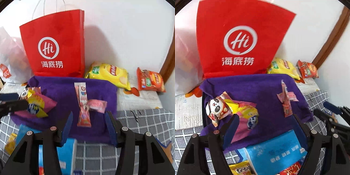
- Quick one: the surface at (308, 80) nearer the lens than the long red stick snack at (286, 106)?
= no
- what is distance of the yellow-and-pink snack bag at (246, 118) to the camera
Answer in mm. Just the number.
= 148
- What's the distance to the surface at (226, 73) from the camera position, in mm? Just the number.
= 245
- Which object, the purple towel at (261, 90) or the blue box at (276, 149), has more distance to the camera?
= purple towel
